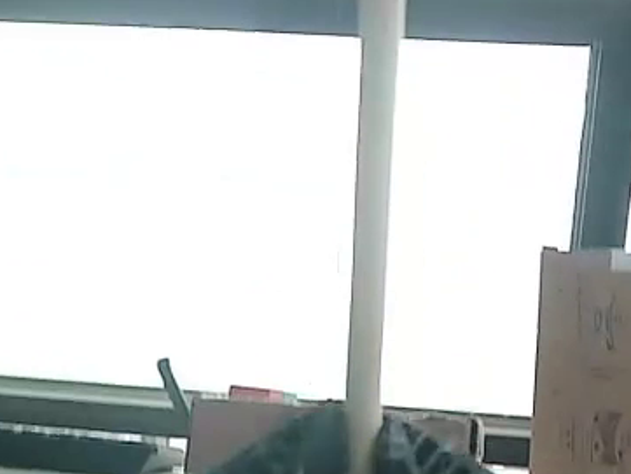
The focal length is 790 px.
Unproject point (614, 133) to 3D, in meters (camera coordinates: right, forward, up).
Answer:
(0.266, 0.693, 0.092)

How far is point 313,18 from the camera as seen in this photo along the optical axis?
765 mm

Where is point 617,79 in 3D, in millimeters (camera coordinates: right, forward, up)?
(268, 693, 140)

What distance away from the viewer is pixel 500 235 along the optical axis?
2.443 ft

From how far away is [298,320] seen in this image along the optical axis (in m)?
0.792

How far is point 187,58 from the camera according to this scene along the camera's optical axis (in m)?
0.817

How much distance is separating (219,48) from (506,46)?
0.281m

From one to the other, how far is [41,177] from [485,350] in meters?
0.488

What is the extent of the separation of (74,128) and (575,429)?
1.922 feet

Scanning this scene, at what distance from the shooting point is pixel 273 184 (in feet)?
2.609

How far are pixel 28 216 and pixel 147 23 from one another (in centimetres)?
23.6

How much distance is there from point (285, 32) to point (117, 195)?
23.8cm

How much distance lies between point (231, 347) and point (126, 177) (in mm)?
203

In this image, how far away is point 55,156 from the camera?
854 mm

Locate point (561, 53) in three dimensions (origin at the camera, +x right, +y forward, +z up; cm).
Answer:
(22.6, 72.2, 16.9)

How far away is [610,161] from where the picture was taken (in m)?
0.694

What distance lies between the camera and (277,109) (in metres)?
0.793

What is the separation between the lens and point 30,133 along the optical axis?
861mm
